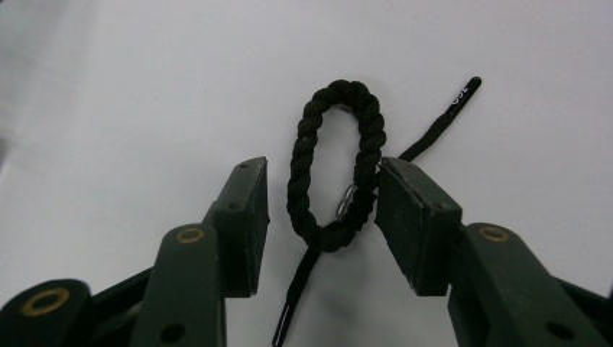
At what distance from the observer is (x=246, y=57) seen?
0.133 metres

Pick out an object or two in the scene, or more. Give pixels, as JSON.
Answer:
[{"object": "rope ring", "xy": [336, 165]}, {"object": "lace", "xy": [435, 130]}]

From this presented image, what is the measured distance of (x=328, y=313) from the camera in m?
0.116

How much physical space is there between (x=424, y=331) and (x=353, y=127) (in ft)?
0.257

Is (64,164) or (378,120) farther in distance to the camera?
(64,164)

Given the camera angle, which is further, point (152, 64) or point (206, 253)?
point (152, 64)

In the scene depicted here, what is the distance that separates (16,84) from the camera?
14.7 centimetres

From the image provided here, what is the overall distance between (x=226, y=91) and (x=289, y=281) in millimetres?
81

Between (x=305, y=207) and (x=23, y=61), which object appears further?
(x=23, y=61)

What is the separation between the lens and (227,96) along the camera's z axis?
5.20 inches

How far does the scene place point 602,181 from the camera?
4.21 inches

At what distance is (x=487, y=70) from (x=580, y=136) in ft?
0.128

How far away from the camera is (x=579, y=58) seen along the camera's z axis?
11.3cm

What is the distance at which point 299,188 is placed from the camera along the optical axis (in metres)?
0.099

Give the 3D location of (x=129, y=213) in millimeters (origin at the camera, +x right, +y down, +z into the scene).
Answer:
(-75, 17, 132)

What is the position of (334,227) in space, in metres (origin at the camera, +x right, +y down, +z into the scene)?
(0.010, 0.019, 0.111)

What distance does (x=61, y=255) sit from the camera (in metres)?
0.135

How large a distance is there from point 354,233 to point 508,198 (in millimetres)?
56
